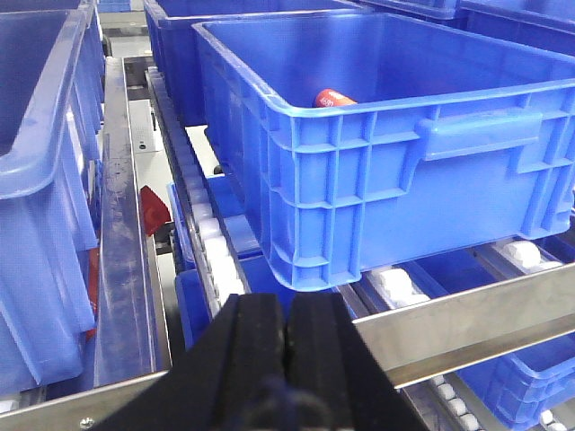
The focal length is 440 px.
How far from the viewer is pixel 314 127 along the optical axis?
307mm

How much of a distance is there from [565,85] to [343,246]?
0.217 metres

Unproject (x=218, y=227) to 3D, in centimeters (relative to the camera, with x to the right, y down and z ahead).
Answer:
(-5.8, 3.3, 46.2)

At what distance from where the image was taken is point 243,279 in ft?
1.287

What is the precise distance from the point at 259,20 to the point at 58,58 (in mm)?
352

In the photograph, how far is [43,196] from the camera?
246mm

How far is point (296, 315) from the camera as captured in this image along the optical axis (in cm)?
10.1

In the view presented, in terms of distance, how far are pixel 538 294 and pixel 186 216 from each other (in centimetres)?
35.0

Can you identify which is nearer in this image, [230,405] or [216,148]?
[230,405]

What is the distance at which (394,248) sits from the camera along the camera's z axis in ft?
1.300

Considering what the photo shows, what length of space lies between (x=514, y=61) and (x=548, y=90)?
14.5cm

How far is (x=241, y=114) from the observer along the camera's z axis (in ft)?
1.443

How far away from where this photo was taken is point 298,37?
68.1cm

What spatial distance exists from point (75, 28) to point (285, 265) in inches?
13.30

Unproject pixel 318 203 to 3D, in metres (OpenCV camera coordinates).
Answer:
(0.034, 0.006, 0.345)

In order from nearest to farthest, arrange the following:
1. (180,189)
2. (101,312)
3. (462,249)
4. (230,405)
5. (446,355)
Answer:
(230,405), (101,312), (446,355), (462,249), (180,189)

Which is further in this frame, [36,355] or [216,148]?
[216,148]

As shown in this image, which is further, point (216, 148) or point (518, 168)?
point (216, 148)

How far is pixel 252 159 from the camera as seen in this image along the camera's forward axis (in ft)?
1.400

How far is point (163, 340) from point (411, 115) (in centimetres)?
24.8

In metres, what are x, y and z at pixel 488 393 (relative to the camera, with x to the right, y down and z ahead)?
(0.381, 0.353, 0.795)

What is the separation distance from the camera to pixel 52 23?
0.570m

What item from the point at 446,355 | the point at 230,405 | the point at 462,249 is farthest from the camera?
the point at 462,249
